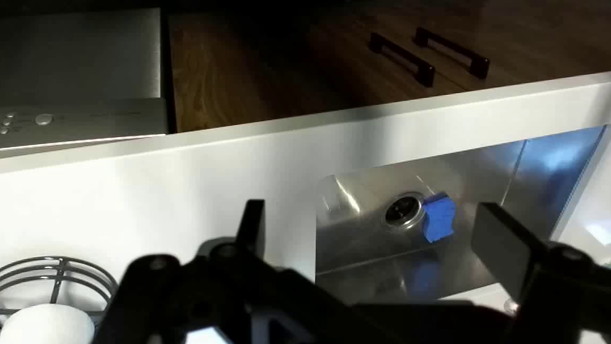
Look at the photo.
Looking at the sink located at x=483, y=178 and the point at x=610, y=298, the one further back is the sink located at x=483, y=178.
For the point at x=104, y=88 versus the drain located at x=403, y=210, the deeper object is the drain located at x=403, y=210.
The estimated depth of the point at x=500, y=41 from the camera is 782 mm.
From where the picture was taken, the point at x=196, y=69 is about 670 mm away.
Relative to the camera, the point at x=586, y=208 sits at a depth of 819 mm.
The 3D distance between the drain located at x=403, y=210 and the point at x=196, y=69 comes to 563 mm.
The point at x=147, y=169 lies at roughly 462 mm from the camera.
